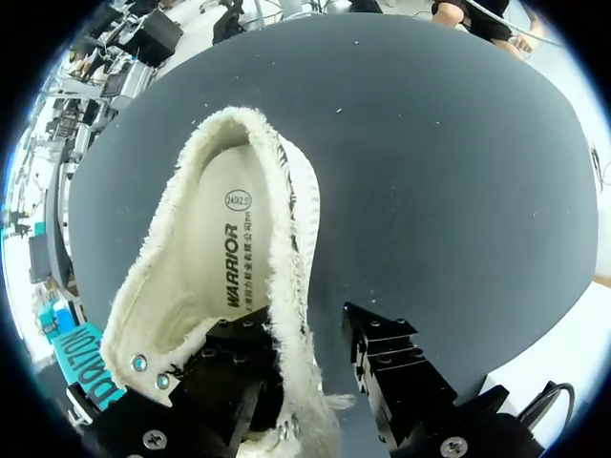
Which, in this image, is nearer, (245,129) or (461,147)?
(245,129)

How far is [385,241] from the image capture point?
0.118m

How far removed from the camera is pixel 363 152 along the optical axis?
0.114m

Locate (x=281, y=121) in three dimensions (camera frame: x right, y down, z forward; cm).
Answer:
(-2.0, -7.6, 12.0)

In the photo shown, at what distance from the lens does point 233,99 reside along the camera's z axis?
123 millimetres

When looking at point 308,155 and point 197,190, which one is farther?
point 308,155

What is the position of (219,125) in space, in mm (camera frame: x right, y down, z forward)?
(-43, -52, 78)

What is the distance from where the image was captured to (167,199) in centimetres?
7.9

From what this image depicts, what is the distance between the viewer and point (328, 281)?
0.125 meters

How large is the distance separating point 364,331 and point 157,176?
19.9 cm

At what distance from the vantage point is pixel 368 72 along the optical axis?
10.7 centimetres

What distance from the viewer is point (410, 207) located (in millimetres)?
113

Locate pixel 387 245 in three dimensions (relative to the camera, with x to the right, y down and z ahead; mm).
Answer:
(47, 7, 118)

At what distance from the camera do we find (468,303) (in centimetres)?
11.2

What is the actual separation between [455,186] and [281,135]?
0.121 m

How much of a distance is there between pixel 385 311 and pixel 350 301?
0.083ft

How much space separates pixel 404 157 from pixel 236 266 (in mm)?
121

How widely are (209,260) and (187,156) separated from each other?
0.059m

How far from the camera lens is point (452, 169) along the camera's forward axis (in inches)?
4.18

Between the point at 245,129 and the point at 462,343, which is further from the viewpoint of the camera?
the point at 462,343

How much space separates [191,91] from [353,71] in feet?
0.476
